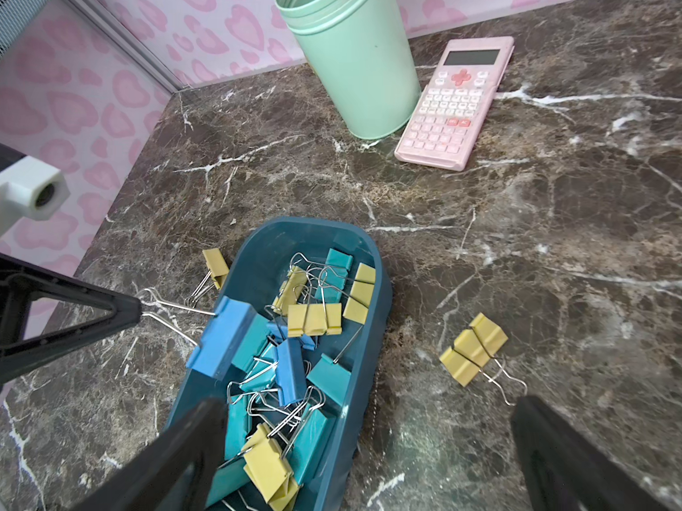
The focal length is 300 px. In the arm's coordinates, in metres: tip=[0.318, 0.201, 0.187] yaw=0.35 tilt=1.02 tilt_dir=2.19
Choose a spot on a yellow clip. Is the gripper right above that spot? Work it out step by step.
Yellow clip: pixel (306, 316)
Spot straight below the gripper: (454, 419)
Error right in the image ~ -0.119 m
Error up in the image ~ 0.077 m
Image right, in the arm's axes = (cos(yaw), sin(yaw)) = (cos(0.35), sin(0.35)) = (0.939, 0.343)
Image up, in the arm's axes = (-sin(yaw), cos(yaw)) = (-0.343, 0.939)
Move = error right * image right + error up * image up = -0.119 * (0.939, 0.343) + 0.077 * (-0.343, 0.939) = (-0.138, 0.031) m
Target = tip + move = (0.318, 0.201) + (-0.138, 0.031) = (0.180, 0.232) m
Distance to move = sqrt((-0.138)**2 + 0.031**2) = 0.141 m
Lined up (within 0.02 m)? 0.141 >= 0.02, so no
